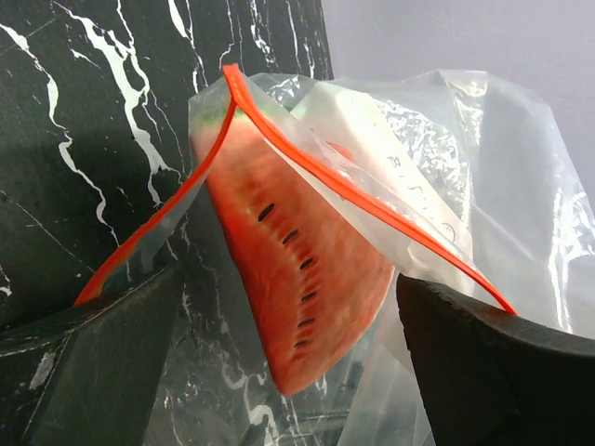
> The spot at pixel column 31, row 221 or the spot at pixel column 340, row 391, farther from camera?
The spot at pixel column 340, row 391.
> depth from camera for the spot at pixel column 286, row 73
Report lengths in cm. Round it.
About 33 centimetres.
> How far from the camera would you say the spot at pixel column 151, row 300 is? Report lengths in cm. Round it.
About 12 centimetres.
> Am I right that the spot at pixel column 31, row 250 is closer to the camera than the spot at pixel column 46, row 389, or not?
No.
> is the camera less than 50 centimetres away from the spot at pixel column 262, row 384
Yes.
